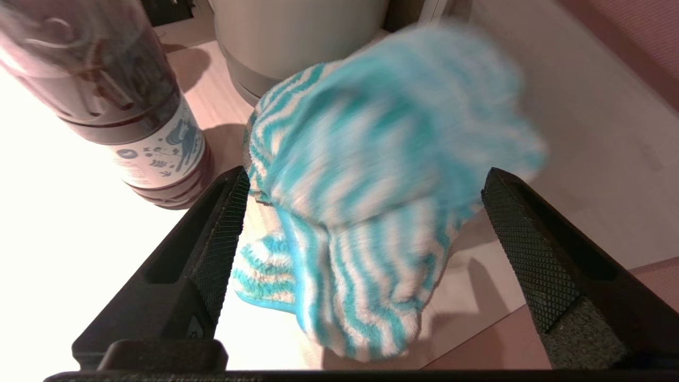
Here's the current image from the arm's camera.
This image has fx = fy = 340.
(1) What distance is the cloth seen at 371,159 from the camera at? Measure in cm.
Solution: 16.8 cm
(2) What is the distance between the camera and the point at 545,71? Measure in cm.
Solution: 19.4 cm
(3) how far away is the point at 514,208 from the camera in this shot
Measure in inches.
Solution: 4.0 in
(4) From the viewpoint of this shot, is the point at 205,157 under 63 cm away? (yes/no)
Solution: yes
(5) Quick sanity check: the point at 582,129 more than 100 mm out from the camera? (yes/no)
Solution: yes
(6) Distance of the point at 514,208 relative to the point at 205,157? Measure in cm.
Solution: 22.2 cm
